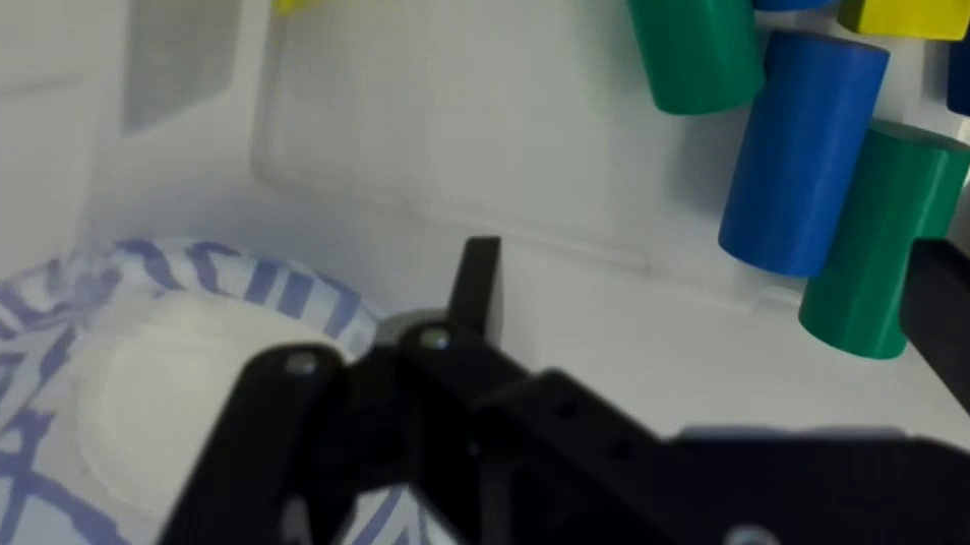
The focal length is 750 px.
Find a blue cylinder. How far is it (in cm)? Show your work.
Location: (814, 104)
Edge pixels: (770, 270), (832, 37)
Apparent size = √((832 − 770)² + (270 − 37)²) = 241 px
Real size ≈ 6.2 cm
Depth = focal length × real size ÷ apparent size = 750 × 6.2 ÷ 241 = 19.3 cm
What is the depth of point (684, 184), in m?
0.221
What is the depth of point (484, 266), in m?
0.140
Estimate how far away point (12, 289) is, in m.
0.182
